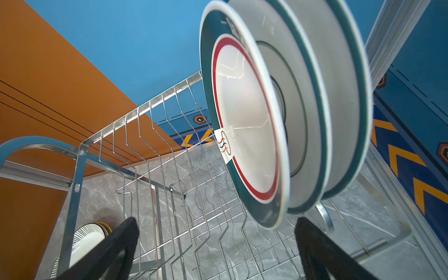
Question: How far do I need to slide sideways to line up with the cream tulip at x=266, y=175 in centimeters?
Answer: no cream tulip in this image

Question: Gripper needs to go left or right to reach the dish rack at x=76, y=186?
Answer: left

